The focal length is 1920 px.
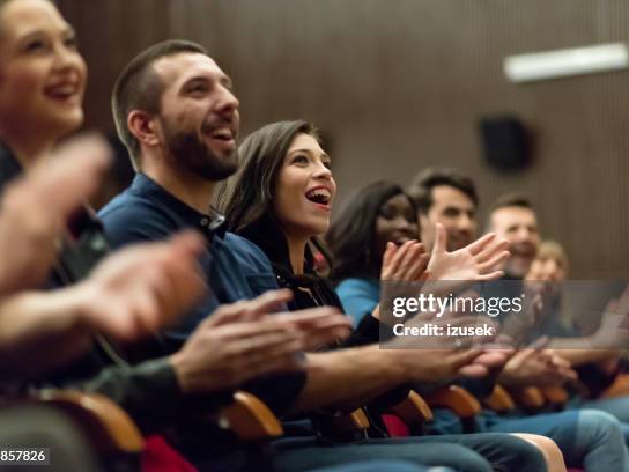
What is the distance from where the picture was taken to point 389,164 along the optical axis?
1050cm

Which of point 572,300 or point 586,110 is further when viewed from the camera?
point 586,110

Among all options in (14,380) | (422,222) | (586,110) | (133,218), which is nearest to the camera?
(14,380)

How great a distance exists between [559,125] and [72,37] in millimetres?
7465

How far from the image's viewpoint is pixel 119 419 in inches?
85.4

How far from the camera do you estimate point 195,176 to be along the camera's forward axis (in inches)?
127

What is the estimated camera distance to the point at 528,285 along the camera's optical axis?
5.23 m

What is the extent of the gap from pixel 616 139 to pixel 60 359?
773cm

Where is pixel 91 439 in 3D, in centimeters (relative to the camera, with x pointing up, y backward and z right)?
(-23, -218, -25)

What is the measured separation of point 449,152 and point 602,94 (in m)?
0.97

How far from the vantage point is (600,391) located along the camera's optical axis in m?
5.79

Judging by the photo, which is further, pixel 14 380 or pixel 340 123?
pixel 340 123

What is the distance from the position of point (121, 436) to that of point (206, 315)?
28.7 inches

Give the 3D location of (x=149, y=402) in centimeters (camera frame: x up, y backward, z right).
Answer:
(-21, -239, -21)

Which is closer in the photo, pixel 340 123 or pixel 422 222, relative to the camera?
pixel 422 222

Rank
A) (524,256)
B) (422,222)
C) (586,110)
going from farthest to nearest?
(586,110)
(524,256)
(422,222)

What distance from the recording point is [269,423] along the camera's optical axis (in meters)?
2.72

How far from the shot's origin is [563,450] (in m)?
4.56

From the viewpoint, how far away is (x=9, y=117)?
2478mm

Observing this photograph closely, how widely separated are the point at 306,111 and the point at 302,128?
6.78 meters

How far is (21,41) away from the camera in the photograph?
246 centimetres

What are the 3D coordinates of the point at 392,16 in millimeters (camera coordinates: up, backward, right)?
(1180, -10331, 420)

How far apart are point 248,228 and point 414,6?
6.55 meters
